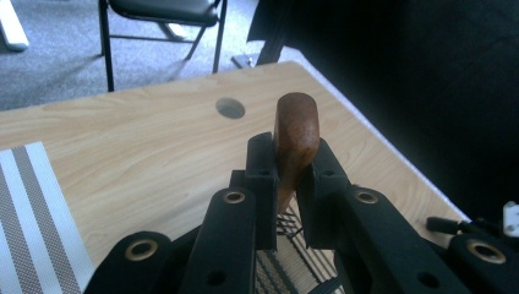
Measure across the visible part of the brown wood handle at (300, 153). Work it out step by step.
Actual size ≈ 1.3 cm
Opposite edges: (276, 153), (316, 153)
Apparent size = 316 − 276 = 40 px
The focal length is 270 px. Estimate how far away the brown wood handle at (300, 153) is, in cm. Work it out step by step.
Distance from the camera = focal length × actual size ÷ apparent size = 270 × 1.3 ÷ 40 = 8.8 cm
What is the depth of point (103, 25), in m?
0.864
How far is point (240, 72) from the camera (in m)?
0.509
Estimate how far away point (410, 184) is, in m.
0.469
